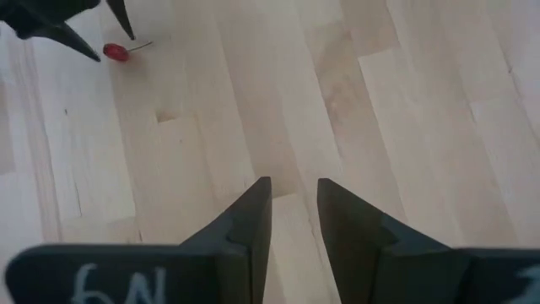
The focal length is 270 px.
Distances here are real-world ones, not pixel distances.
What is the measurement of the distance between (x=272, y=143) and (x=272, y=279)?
14.2 cm

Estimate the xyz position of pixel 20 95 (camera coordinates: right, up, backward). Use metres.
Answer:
(-0.305, 0.070, -0.335)

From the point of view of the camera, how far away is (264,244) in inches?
3.35

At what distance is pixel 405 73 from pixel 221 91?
0.655 ft

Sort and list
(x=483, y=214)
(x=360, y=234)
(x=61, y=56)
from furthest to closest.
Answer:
(x=61, y=56) > (x=483, y=214) > (x=360, y=234)

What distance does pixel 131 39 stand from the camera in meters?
0.324

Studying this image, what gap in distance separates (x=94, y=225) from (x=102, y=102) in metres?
0.143

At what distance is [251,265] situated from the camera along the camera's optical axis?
0.200ft

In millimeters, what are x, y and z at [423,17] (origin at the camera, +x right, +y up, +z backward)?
(168, 145, -291)

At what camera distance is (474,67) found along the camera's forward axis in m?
0.281

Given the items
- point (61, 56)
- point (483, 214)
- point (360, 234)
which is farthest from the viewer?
point (61, 56)

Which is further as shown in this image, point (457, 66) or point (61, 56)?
point (61, 56)

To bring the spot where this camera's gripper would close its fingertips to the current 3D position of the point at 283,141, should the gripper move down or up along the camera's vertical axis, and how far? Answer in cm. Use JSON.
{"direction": "up", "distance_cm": 3.0}

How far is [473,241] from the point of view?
26.7 cm

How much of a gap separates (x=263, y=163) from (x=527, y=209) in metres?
0.264

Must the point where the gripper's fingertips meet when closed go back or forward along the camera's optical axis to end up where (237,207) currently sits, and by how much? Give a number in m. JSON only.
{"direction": "back", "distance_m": 0.030}

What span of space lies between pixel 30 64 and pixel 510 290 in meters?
0.462

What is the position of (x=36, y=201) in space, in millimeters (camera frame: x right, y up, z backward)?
(-273, -59, -320)

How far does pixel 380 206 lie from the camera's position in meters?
0.279

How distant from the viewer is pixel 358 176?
0.933 feet

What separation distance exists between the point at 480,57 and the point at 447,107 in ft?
0.208

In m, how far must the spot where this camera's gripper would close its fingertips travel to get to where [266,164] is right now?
0.187

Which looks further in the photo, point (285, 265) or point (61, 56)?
point (61, 56)

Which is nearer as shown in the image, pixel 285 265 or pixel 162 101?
pixel 285 265

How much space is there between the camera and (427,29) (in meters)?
0.290

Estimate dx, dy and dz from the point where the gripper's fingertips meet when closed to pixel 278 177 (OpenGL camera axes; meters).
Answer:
(0.001, -0.009, -0.184)

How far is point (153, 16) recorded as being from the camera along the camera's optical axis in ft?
1.068
